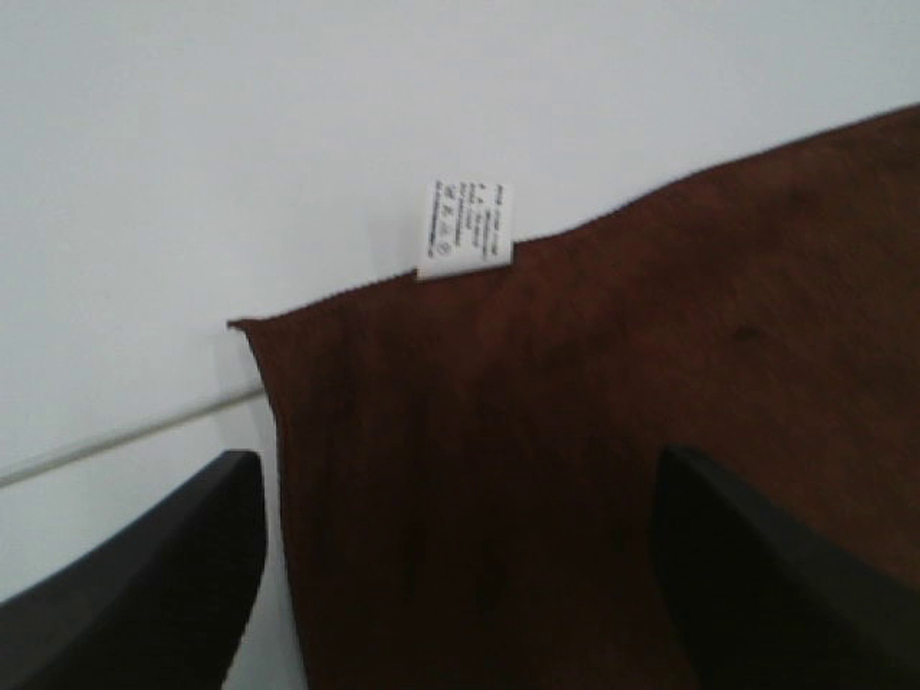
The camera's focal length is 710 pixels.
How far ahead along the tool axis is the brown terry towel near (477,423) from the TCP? Approx. 8 cm
